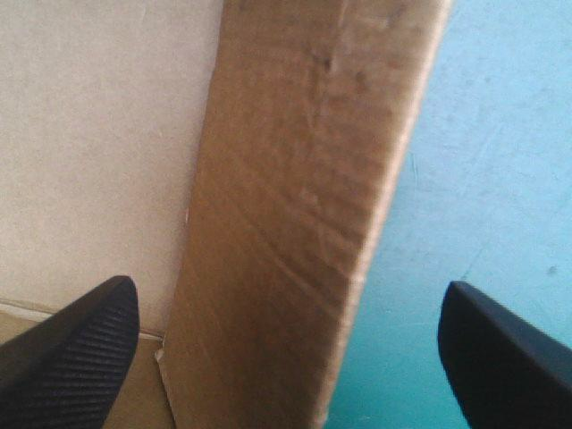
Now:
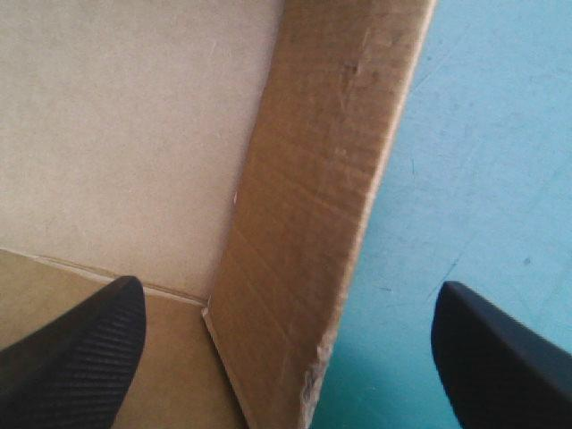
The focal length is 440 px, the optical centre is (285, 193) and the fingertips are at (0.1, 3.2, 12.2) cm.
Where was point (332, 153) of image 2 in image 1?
[297, 195]
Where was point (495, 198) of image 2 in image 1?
[516, 197]
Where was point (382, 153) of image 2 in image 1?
[376, 213]
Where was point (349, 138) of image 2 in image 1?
[321, 178]
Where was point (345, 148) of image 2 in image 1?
[316, 192]
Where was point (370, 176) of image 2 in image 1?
[357, 248]
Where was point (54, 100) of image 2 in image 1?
out of view
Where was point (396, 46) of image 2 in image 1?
[396, 30]
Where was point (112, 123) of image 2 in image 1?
[19, 123]
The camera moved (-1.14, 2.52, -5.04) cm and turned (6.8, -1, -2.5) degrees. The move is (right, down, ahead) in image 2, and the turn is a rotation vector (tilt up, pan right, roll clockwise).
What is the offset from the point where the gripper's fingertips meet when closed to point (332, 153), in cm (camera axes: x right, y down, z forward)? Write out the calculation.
In image 1: (297, 195)
Lens distortion: small
Without the rotation = (297, 195) rotated by (-6.8, 1, 2.5) degrees = (304, 248)
Shift in y = 248 - 153 = 95 px
Pixels from centre = 248 - 193 = 55 px
Depth = (focal length * move down - pixels from centre * move ahead) / shift = (440 * 2.52 - 55 * (-5.04)) / 95 = (1108.8 - (-277.2)) / 95 = 1386 / 95 = 14.6 cm
Right of the camera = (x - centre x) * depth / focal length = (332 - 285) * 14.6 / 440 = 1.6 cm
Down from the camera = (y - centre y) * depth / focal length = (153 - 193) * 14.6 / 440 = -1.3 cm
Offset = (right, down, depth) - fingertips = (1.6, -1.3, 14.6) - (0.1, 3.2, 12.2) = (1.5, -4.5, 2.4) cm
If I closed now, would that point be between the fingertips? no
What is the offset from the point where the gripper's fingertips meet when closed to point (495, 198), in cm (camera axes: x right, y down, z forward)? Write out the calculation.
In image 1: (516, 197)
Lens distortion: small
Without the rotation = (516, 197) rotated by (-6.8, 1, 2.5) degrees = (527, 260)
Shift in y = 260 - 198 = 62 px
Pixels from centre = 260 - 193 = 67 px
Depth = (focal length * move down - pixels from centre * move ahead) / shift = (440 * 2.52 - 67 * (-5.04)) / 62 = (1108.8 - (-337.68)) / 62 = 1446.48 / 62 = 23.3 cm
Right of the camera = (x - centre x) * depth / focal length = (495 - 285) * 23.3 / 440 = 11.1 cm
Down from the camera = (y - centre y) * depth / focal length = (198 - 193) * 23.3 / 440 = 0.3 cm
Offset = (right, down, depth) - fingertips = (11.1, 0.3, 23.3) - (0.1, 3.2, 12.2) = (11.0, -2.9, 11.1) cm
If I closed now, would that point be between the fingertips? no
